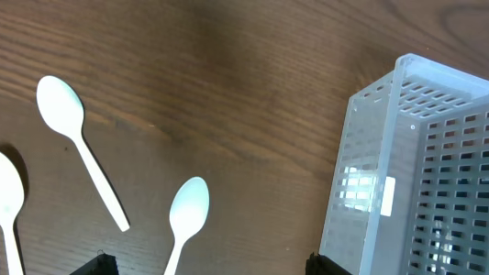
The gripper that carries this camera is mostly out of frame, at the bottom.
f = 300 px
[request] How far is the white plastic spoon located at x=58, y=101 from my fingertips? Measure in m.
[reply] 0.260 metres
